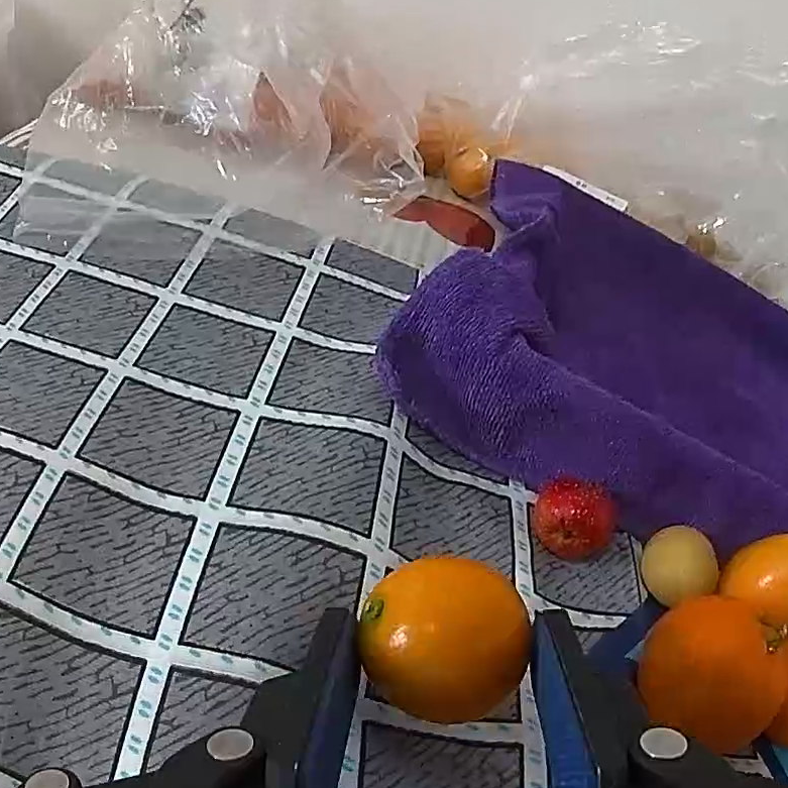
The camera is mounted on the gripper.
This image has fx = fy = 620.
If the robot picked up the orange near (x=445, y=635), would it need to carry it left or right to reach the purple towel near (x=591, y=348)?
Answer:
Right.
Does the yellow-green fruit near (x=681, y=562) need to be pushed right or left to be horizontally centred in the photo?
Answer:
Left.
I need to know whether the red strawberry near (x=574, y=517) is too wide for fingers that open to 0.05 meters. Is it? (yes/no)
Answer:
No.
